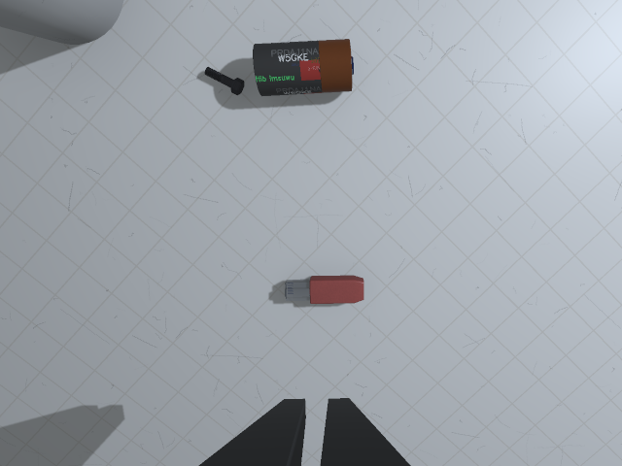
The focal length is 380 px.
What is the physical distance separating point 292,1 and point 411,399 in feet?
0.841

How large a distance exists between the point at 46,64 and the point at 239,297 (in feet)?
0.560

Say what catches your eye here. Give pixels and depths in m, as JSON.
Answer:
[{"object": "battery", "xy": [303, 67], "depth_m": 0.193}, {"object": "plug", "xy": [326, 289], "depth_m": 0.227}, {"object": "bolt", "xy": [225, 81], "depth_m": 0.216}]

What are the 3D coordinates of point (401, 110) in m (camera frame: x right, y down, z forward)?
(0.054, -0.072, 0.217)

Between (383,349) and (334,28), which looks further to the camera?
(383,349)

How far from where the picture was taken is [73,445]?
271mm

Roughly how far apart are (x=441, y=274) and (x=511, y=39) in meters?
0.144

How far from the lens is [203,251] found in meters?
0.241

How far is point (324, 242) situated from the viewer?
23.4 cm

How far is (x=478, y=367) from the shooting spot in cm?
24.1

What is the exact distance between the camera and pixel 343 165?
8.86 inches

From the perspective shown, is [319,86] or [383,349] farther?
[383,349]

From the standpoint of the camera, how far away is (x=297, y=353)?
248 mm

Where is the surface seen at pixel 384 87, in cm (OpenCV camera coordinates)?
(4.3, -8.4, 21.5)

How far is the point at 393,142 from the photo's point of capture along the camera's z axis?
0.723ft

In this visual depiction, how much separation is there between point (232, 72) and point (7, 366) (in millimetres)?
235

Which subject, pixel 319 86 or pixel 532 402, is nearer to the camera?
pixel 319 86

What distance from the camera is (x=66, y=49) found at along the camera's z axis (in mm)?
225
